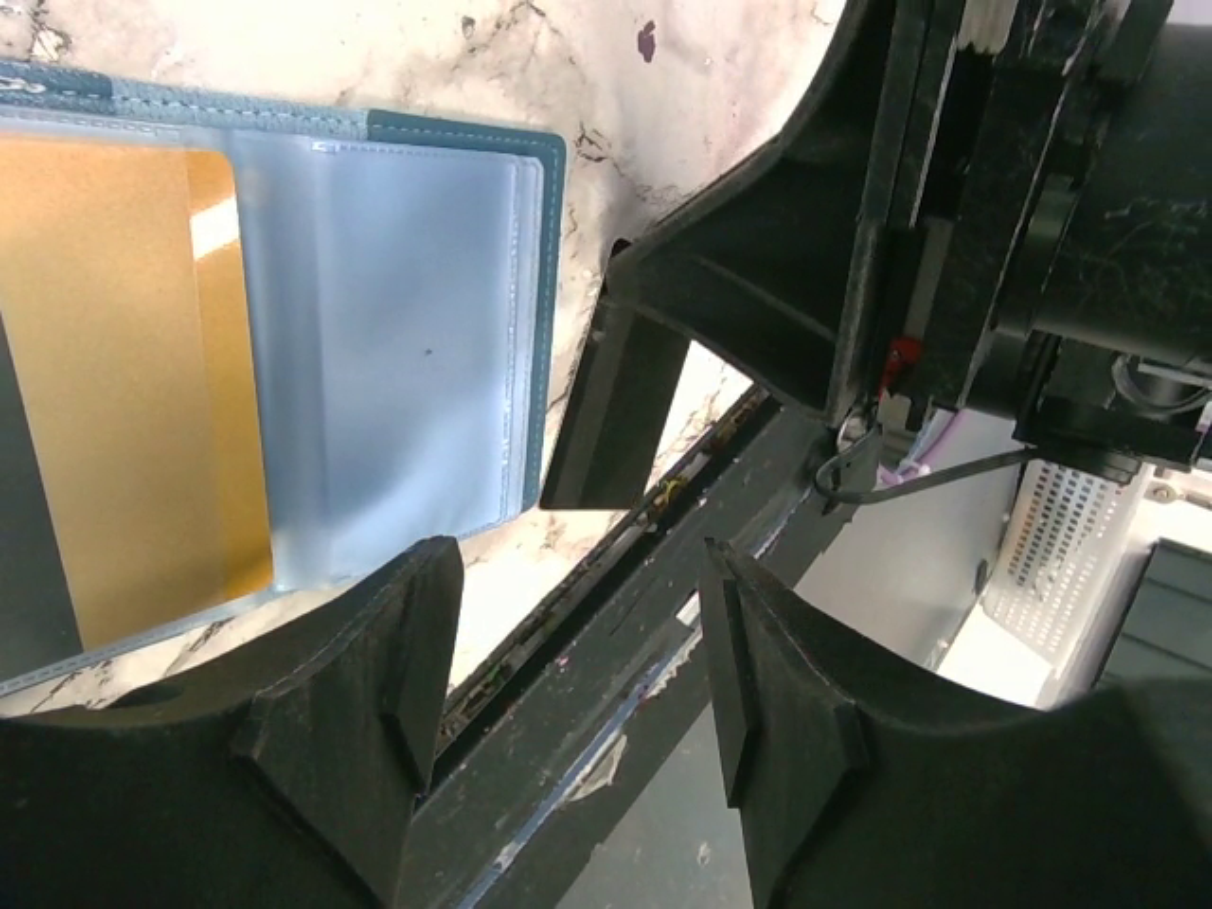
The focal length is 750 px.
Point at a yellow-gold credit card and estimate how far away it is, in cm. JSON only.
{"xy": [124, 303], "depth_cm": 11.8}
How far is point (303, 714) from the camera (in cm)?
7.5
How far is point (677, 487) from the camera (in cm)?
29.8
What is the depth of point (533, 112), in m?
0.18
